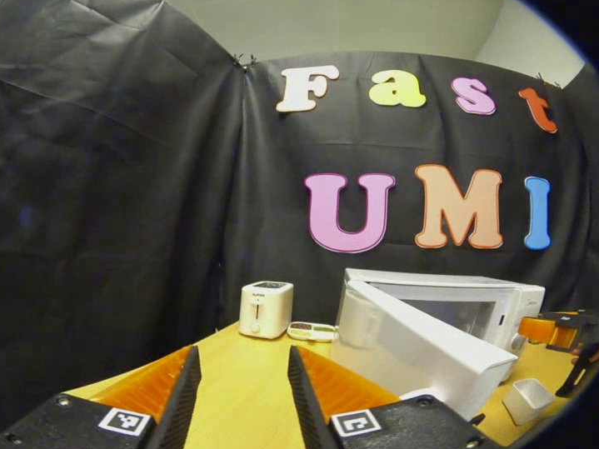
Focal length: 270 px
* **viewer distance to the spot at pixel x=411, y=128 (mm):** 867
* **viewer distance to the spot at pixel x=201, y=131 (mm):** 800
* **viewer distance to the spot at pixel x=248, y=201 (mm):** 987
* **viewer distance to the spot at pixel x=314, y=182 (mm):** 947
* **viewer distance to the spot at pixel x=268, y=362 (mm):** 510
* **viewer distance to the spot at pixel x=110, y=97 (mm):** 445
